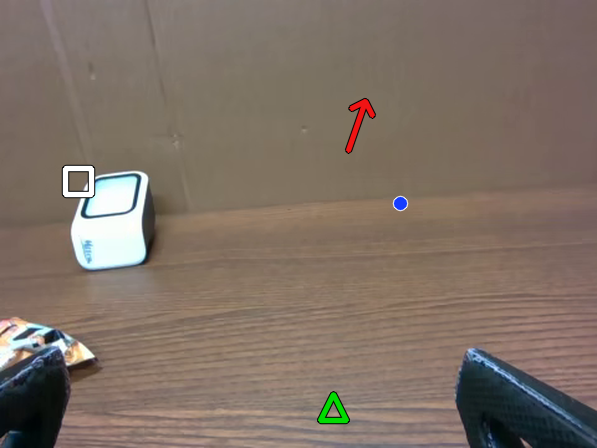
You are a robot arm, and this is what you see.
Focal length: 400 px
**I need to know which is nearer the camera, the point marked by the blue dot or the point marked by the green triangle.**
Going with the point marked by the green triangle.

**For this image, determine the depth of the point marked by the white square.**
I'd estimate 0.62 meters.

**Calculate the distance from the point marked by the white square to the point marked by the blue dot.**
The distance is about 0.50 meters.

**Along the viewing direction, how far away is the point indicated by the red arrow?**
About 0.57 meters from the camera.

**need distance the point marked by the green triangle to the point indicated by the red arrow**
Close to 0.42 meters.

